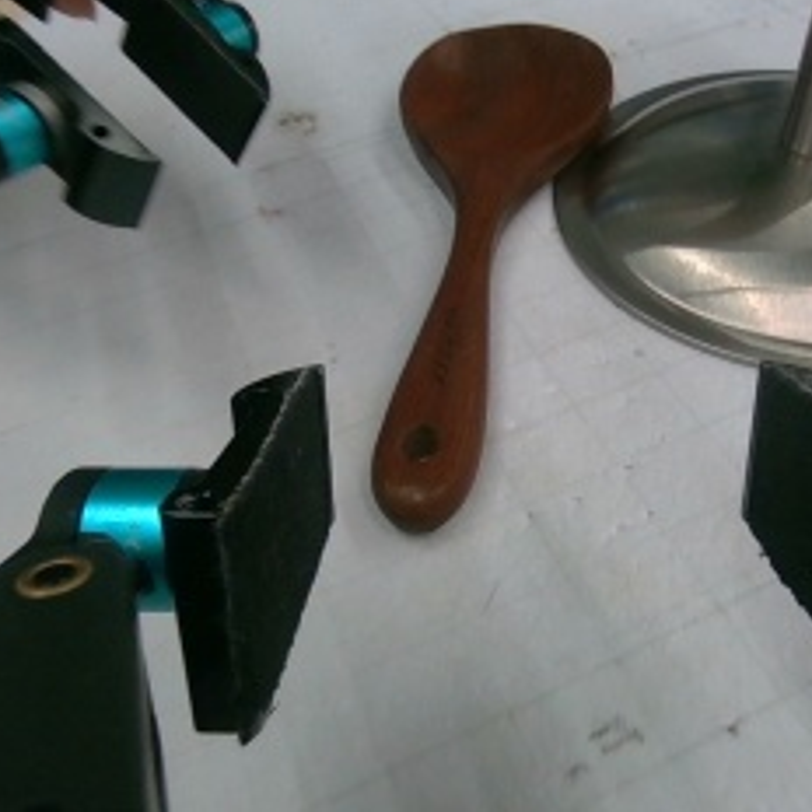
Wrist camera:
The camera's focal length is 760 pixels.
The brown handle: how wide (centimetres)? I'd say 2.0 cm.
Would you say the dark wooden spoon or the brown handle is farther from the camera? Looks like the dark wooden spoon.
